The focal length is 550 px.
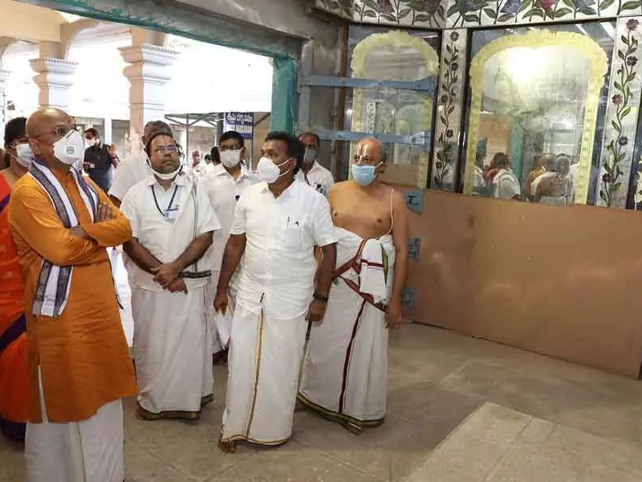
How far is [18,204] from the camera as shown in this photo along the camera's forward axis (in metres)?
2.20

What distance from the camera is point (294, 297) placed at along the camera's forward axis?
293 centimetres

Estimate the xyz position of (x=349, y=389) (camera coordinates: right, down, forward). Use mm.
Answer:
(175, 910, 3410)

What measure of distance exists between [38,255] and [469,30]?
4.53 metres

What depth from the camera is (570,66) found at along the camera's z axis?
488 cm

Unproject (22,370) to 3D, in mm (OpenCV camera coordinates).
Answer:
(-1391, 603, 2564)

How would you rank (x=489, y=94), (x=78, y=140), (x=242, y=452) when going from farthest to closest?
(x=489, y=94) → (x=242, y=452) → (x=78, y=140)

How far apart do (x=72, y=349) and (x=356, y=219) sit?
175 centimetres

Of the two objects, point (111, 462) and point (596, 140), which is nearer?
point (111, 462)

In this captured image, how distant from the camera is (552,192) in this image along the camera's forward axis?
16.7 feet

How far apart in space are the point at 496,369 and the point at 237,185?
2.54 metres

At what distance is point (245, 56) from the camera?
46.7ft

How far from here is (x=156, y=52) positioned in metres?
8.04

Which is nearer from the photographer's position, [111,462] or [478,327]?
[111,462]

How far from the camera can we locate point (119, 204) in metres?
4.21

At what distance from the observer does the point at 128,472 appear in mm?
2832

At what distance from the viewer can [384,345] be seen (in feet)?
11.3

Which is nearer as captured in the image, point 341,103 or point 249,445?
point 249,445

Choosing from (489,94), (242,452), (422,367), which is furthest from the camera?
(489,94)

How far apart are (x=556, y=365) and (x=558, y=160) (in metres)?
1.82

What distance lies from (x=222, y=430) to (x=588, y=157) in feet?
12.5

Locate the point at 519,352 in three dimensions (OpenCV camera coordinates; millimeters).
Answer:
(1759, 985, 4935)

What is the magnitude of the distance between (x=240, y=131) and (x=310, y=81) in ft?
8.37
